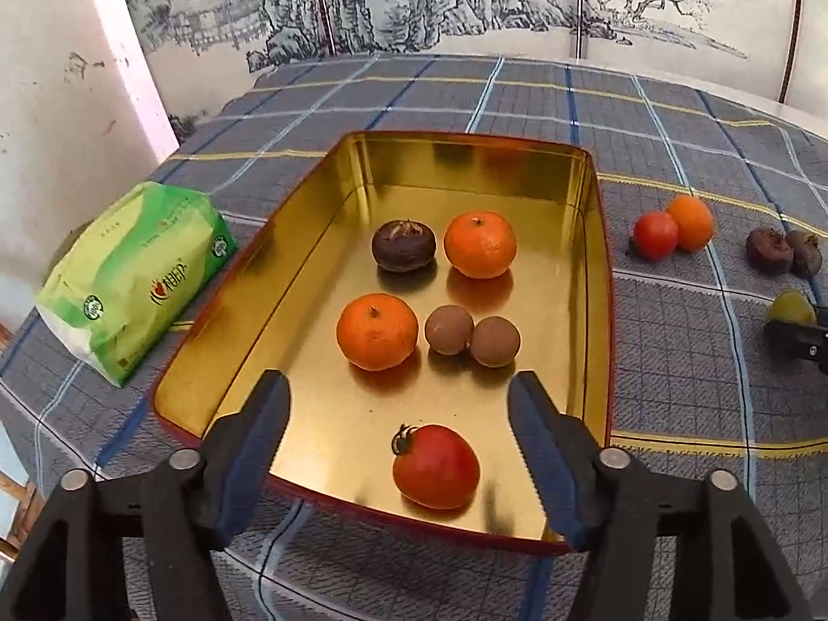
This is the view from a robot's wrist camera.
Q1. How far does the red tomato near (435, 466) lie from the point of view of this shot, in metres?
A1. approximately 0.133 metres

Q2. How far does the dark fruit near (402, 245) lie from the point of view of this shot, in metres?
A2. approximately 0.236 metres

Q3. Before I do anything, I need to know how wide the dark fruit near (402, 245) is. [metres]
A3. approximately 0.038 metres

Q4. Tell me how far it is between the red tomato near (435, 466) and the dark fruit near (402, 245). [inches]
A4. approximately 5.2 inches

